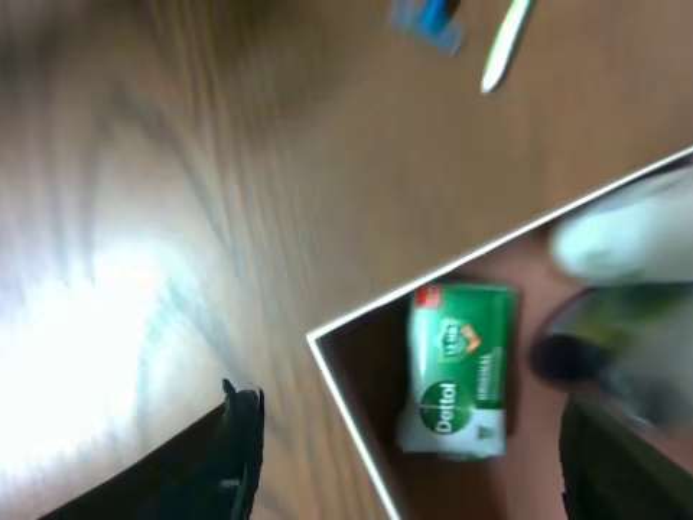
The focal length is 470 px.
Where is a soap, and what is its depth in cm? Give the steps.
Pixel: (456, 367)
Edge pixels: (450, 456), (463, 283)
Size in the image = √((463 − 450)² + (456 − 283)²) = 173 px
Real size ≈ 8.8 cm
Distance from the camera = focal length × real size ÷ size in the image = 470 × 8.8 ÷ 173 = 23.9 cm
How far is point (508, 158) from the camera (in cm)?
27.8
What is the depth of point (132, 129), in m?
0.255
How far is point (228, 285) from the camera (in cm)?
25.6
